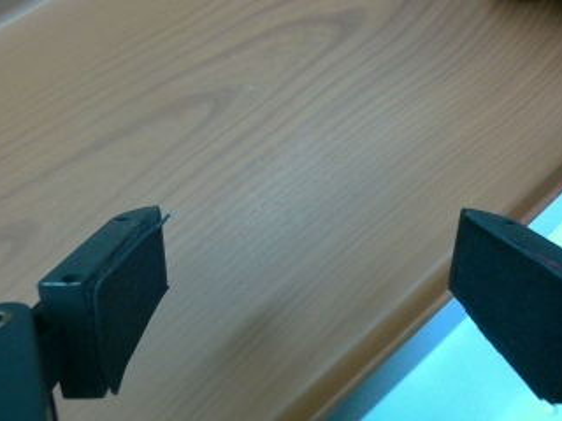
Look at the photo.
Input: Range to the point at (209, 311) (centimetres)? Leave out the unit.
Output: 13.2
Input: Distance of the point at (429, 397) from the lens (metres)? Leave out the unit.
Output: 0.118
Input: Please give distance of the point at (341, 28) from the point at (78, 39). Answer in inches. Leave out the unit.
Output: 5.4
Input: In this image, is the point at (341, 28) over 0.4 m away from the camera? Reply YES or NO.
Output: NO.
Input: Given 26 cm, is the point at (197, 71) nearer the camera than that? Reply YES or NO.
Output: YES.
